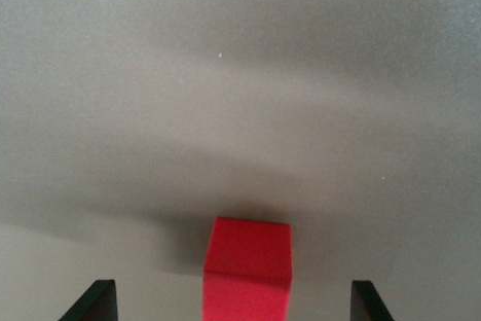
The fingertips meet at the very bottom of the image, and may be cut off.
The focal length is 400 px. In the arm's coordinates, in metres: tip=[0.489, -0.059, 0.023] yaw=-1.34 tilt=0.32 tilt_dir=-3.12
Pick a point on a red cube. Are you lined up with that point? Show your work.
Red cube: pixel (248, 269)
Spot straight below the gripper: (234, 306)
Gap right in the image ≈ 0.007 m
Gap up in the image ≈ 0.025 m
Image right, in the arm's axes = (cos(yaw), sin(yaw)) = (cos(-1.34), sin(-1.34)) = (0.229, -0.973)
Image up, in the arm's axes = (-sin(yaw), cos(yaw)) = (0.973, 0.229)
Move = gap right × image right + gap up × image up = 0.007 × (0.229, -0.973) + 0.025 × (0.973, 0.229) = (0.026, -0.001) m
Goal = tip + move = (0.489, -0.059) + (0.026, -0.001) = (0.515, -0.060) m
Length of the move = √(0.026² + (-0.001)²) = 0.026 m
Lined up (within 0.02 m)? 0.026 ≥ 0.02, so no
